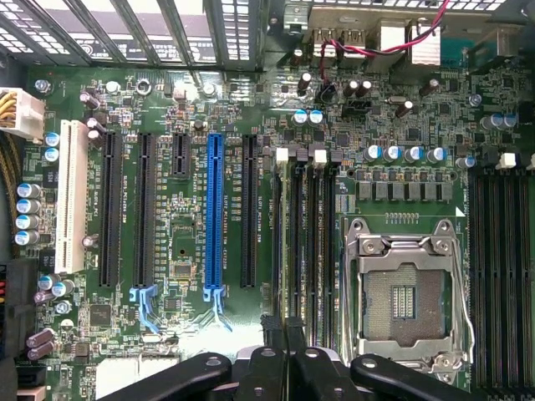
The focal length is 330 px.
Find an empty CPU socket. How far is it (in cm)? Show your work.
Pixel: (406, 292)
Opposite edges: (344, 288), (463, 292)
Size in the image = √((463 - 344)² + (292 - 288)²) = 119 px
Physical size ≈ 7.6 cm
Depth = focal length × physical size / size in the image = 330 × 7.6 / 119 = 21.1 cm
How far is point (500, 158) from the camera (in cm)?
19.8
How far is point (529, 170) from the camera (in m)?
0.202
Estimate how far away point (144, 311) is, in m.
0.185
